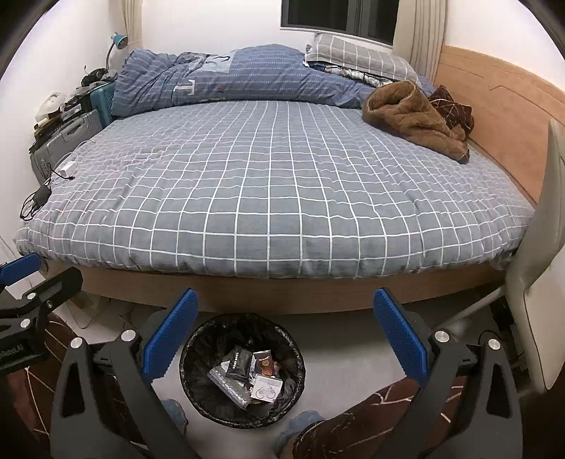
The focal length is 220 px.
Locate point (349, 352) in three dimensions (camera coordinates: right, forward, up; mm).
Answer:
(214, 654, -425)

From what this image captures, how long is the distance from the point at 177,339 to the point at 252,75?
1109 mm

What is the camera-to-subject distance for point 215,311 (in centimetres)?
48.4

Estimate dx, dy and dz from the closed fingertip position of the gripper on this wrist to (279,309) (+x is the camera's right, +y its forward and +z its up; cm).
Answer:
(-2.0, 34.5, -14.3)

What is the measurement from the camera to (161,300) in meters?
0.453

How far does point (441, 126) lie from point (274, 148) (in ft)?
2.309

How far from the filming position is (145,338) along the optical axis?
0.064 metres

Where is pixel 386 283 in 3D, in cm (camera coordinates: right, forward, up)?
(20.8, 41.5, -11.1)

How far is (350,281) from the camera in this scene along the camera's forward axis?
39.6cm

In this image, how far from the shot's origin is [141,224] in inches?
12.50

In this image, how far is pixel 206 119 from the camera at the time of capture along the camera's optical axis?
73.0 cm

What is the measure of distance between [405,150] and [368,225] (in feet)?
1.333

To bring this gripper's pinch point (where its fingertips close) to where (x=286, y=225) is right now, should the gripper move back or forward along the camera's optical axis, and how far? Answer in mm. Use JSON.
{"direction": "forward", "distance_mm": 203}

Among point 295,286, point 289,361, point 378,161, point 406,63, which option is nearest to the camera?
point 295,286

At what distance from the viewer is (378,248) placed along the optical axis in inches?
13.08

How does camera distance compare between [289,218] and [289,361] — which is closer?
[289,218]

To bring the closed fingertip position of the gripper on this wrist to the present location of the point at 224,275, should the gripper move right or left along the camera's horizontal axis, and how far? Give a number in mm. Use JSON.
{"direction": "left", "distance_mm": 101}

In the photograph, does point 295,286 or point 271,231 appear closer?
point 271,231

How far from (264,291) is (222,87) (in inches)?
38.67

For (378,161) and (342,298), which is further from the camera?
(378,161)

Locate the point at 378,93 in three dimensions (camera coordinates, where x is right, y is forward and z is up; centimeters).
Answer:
(36.6, 69.2, 55.0)

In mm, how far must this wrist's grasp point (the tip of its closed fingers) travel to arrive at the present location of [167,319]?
73

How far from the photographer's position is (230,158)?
1.561 feet

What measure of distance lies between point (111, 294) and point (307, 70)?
1.229 meters

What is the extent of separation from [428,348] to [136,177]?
555 millimetres

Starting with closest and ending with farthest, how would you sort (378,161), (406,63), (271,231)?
(271,231) → (378,161) → (406,63)

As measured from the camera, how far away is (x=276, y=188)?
0.387m
